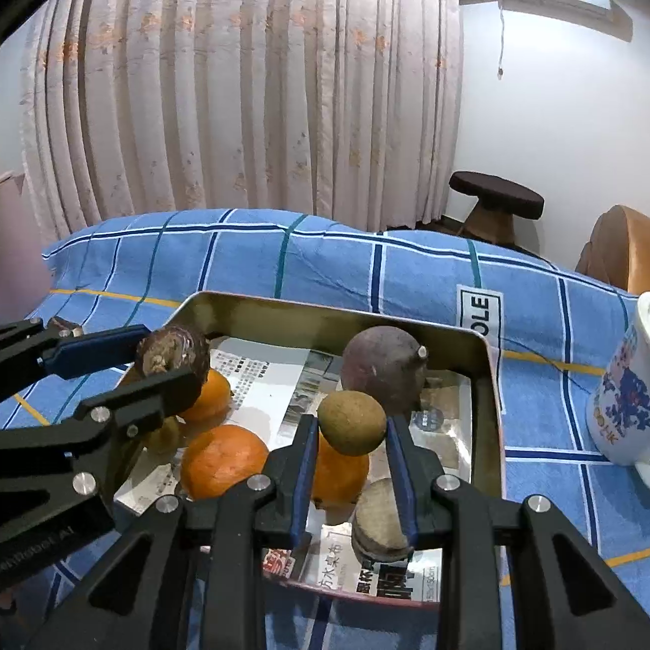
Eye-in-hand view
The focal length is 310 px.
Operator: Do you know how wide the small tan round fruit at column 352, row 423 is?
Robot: It's about 2.5 centimeters across.
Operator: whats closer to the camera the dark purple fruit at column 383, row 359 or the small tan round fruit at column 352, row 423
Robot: The small tan round fruit is closer to the camera.
